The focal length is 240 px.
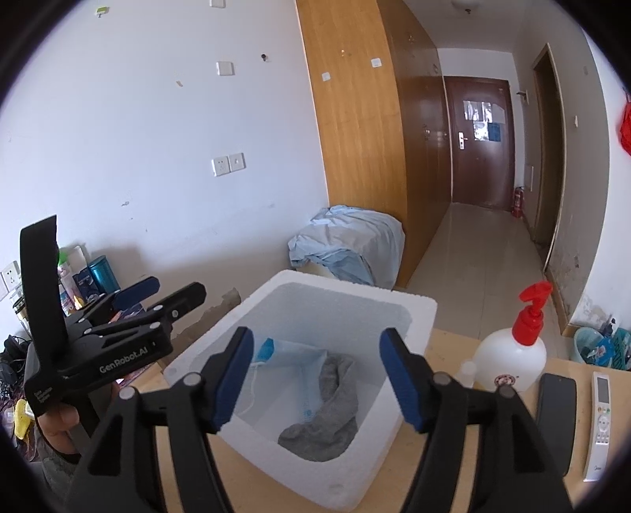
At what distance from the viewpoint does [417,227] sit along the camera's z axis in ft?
5.511

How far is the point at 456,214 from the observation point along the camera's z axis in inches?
111.71

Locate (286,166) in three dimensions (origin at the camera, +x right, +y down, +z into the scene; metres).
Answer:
(-0.173, -0.602, 1.334)

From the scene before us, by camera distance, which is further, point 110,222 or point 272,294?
point 110,222

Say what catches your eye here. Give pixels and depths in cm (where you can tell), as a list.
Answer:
- white remote [599, 422]
- black phone [556, 414]
- grey sock [331, 410]: 21.8 cm
- white foam box [410, 315]: 18.6 cm

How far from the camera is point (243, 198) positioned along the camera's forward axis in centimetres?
115.7

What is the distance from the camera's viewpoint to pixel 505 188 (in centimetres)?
264.2

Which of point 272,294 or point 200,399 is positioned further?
point 272,294

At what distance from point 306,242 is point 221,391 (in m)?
1.335

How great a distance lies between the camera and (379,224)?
1.390 meters

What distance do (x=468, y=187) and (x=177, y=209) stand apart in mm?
3761

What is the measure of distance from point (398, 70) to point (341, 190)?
937 mm

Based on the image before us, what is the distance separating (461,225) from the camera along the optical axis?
8.252ft

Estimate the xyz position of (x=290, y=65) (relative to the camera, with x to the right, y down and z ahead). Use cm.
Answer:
(-16.0, -128.4, 112.3)

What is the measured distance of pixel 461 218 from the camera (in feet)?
8.873

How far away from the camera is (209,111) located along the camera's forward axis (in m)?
0.863

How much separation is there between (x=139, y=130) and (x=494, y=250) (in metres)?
2.786

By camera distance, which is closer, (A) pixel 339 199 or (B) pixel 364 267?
(B) pixel 364 267
